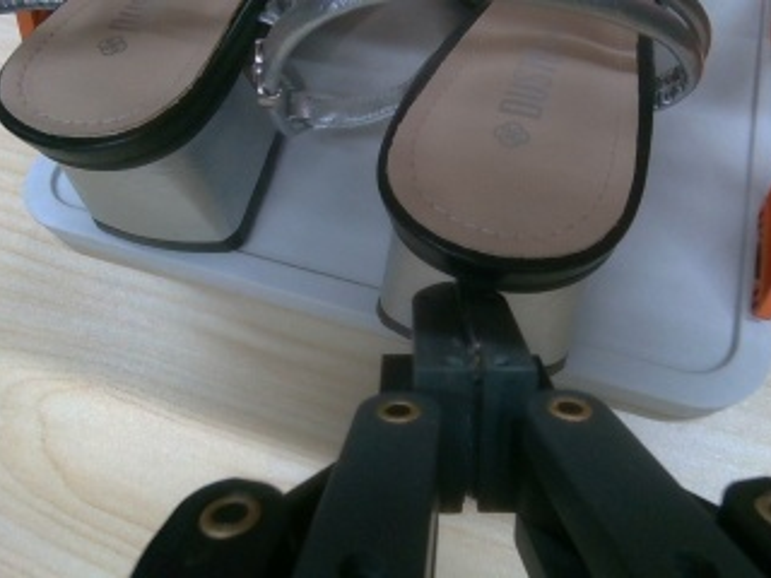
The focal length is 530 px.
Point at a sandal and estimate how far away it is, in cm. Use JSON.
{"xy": [514, 150], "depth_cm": 9.2}
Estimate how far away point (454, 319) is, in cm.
8.7
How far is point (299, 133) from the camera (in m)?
0.175
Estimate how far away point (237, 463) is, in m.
0.148
